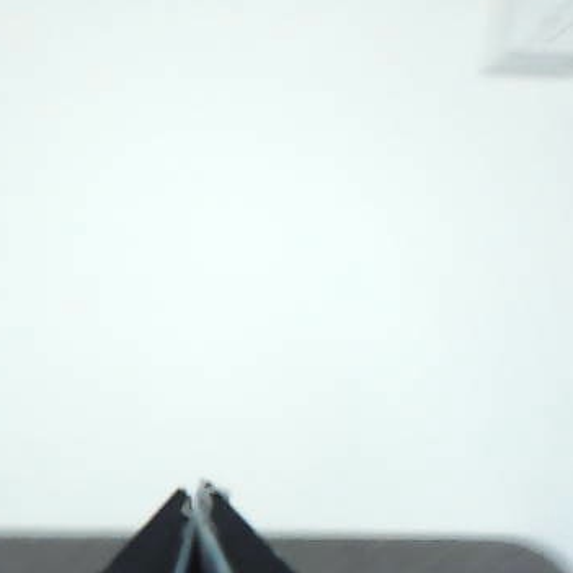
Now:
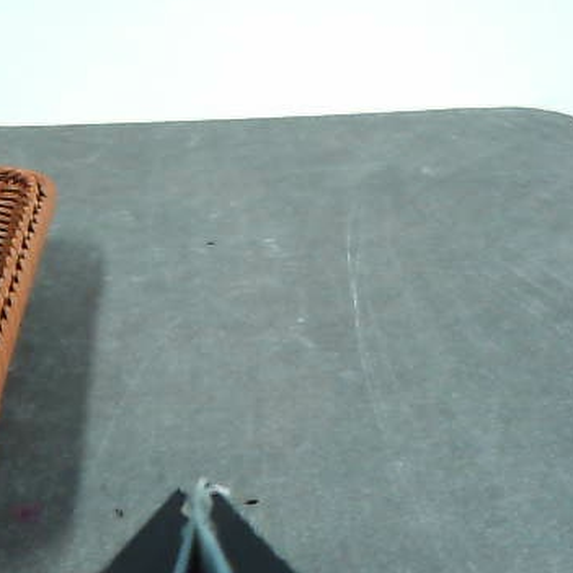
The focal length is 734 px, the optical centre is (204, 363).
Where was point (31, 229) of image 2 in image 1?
out of view
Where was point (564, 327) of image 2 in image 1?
out of view
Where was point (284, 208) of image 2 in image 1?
out of view
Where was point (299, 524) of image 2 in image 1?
out of view
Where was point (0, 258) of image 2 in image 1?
out of view
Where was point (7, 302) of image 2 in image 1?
out of view
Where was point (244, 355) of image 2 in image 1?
out of view
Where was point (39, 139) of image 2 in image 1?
[85, 552]
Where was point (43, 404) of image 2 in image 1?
out of view
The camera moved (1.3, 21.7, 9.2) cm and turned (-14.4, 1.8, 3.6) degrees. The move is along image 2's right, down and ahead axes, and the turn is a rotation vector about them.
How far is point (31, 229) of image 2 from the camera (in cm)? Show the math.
Match in image 1: out of view, so can't triangulate
Depth ≈ 36.6 cm
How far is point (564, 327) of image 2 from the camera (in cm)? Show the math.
Match in image 1: out of view, so can't triangulate
Depth ≈ 40.1 cm
